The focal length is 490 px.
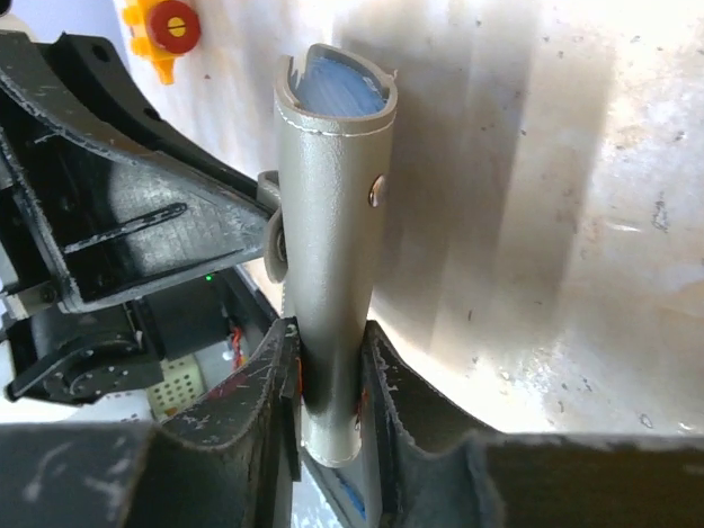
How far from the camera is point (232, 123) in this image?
0.275 meters

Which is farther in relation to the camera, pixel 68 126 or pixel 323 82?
pixel 68 126

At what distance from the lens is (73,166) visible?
6.81 inches

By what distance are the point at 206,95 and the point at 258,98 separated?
0.281 feet

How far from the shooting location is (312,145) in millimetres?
91

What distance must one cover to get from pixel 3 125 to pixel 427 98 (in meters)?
0.142

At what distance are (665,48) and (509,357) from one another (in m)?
0.085

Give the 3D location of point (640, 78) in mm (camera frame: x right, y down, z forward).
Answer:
(50, -32, 84)

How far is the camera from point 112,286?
0.182 m

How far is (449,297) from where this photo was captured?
15.2 cm

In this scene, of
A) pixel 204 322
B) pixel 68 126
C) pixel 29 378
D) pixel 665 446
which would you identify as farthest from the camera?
pixel 204 322

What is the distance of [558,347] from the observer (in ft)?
0.393

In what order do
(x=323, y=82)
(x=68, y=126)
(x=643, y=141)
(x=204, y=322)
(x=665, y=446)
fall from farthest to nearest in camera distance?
(x=204, y=322) → (x=68, y=126) → (x=323, y=82) → (x=643, y=141) → (x=665, y=446)

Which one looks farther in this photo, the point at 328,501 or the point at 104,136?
the point at 328,501

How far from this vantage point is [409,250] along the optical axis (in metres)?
0.163

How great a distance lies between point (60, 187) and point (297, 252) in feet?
0.384

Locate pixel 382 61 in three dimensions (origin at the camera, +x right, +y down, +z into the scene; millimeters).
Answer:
(9, -59, 143)

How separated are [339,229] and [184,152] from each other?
0.107 m

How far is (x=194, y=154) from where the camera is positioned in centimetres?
18.0

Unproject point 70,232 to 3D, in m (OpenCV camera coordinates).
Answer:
(-0.102, -0.011, 0.173)

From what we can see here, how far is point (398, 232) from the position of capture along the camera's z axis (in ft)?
0.542

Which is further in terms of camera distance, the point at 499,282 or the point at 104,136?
the point at 104,136

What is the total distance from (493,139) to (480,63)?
0.017 meters
